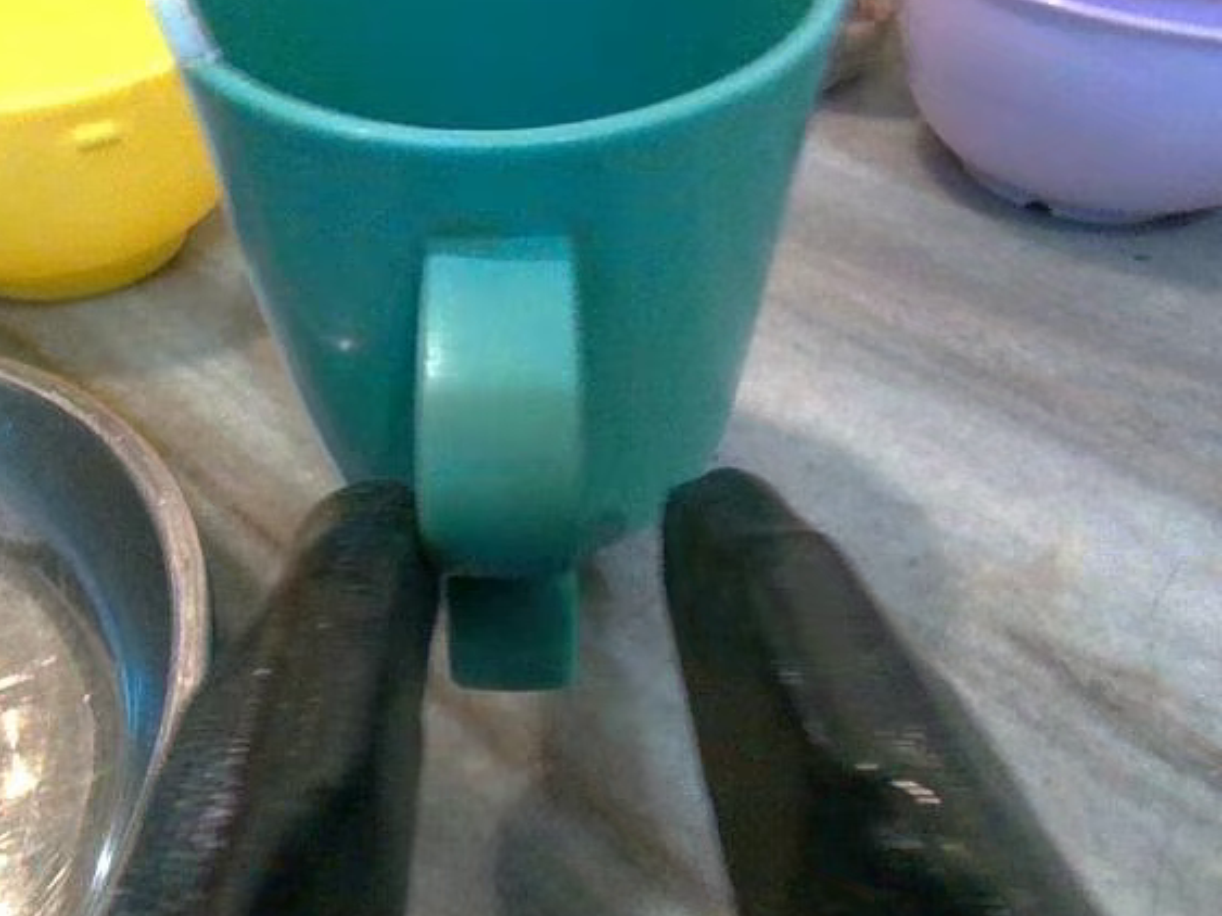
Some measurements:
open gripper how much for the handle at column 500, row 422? 1.6cm
